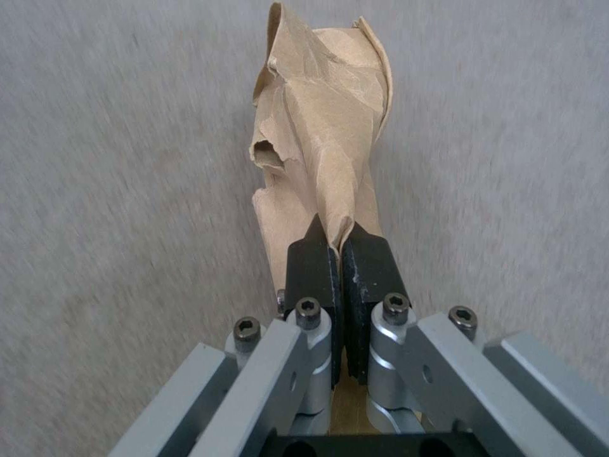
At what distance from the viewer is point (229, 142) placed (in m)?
0.233

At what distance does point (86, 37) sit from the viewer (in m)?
0.245

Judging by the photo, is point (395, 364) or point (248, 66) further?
point (248, 66)

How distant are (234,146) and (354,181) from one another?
127mm

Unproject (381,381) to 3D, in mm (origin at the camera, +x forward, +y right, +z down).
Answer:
(97, 23, 35)

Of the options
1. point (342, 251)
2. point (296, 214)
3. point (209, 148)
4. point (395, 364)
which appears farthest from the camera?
point (209, 148)

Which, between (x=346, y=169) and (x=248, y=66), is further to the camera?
(x=248, y=66)

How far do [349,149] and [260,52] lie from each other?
167 millimetres

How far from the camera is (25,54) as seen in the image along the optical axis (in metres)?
0.221

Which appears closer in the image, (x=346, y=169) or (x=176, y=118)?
(x=346, y=169)

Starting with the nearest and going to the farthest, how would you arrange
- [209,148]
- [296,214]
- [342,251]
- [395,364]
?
[395,364] < [342,251] < [296,214] < [209,148]

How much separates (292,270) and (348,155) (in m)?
0.050

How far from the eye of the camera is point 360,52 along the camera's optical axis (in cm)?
18.3

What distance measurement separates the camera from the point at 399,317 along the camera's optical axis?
0.307ft

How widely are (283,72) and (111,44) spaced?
17.5 cm

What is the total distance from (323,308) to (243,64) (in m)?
0.215

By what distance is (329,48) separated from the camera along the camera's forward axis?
0.593ft

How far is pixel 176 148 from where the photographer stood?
219 millimetres

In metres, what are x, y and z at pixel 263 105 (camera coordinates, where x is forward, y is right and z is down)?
(0.181, -0.025, -0.055)

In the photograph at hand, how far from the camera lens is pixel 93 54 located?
23.8cm

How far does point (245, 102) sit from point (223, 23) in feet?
0.235

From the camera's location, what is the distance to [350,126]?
5.88 inches

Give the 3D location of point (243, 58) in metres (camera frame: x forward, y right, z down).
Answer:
(0.267, -0.054, -0.111)
